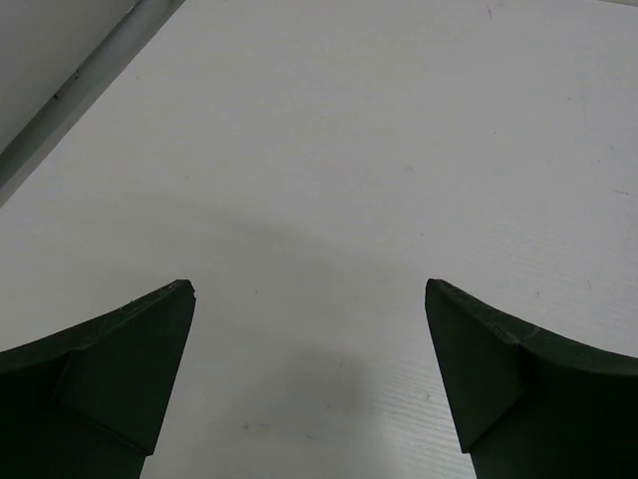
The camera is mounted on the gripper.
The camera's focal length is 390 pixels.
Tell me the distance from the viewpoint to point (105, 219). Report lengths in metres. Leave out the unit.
0.241
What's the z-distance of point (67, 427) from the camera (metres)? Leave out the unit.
0.078
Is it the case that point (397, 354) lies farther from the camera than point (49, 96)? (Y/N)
N
